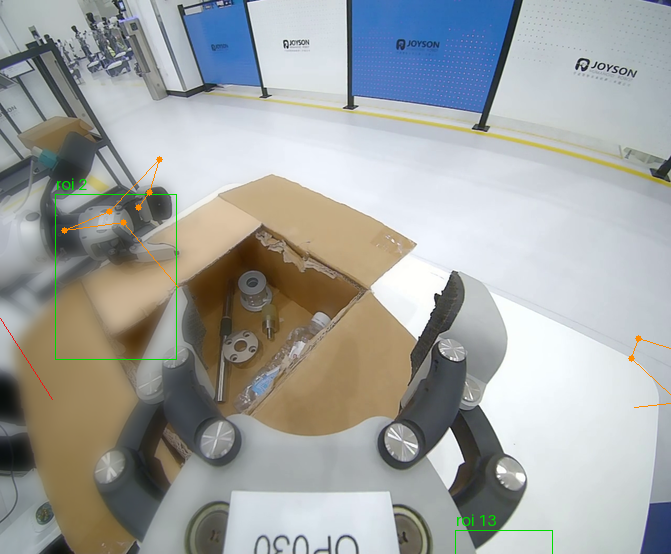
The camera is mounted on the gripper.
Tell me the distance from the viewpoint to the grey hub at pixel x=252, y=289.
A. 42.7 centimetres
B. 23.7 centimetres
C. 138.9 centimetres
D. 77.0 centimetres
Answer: A.
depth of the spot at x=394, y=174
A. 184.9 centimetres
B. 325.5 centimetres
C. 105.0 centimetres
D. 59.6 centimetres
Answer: A.
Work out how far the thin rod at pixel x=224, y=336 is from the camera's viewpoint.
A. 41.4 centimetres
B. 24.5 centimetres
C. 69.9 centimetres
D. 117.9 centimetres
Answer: A.
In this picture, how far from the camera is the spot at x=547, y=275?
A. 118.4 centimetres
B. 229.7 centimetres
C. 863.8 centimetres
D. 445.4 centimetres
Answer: A.
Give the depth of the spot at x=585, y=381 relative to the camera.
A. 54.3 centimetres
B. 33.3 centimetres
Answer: B.
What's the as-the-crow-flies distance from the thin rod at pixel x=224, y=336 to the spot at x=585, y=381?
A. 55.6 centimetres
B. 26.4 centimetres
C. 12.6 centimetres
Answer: A.
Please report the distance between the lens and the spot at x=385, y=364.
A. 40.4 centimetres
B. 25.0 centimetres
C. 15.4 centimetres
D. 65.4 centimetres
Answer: B.
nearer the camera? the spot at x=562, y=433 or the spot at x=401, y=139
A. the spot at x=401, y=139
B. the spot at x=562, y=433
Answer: B.
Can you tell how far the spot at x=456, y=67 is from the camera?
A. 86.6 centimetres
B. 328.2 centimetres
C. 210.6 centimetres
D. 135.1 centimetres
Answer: C.
